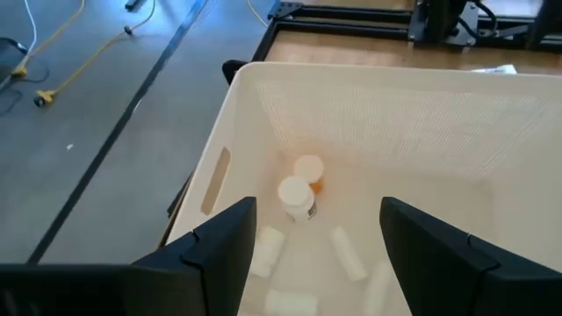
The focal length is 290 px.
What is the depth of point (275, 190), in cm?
48.9
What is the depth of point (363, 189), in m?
0.47
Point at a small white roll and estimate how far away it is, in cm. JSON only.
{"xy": [348, 257], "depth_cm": 41.8}
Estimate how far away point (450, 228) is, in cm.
7.7
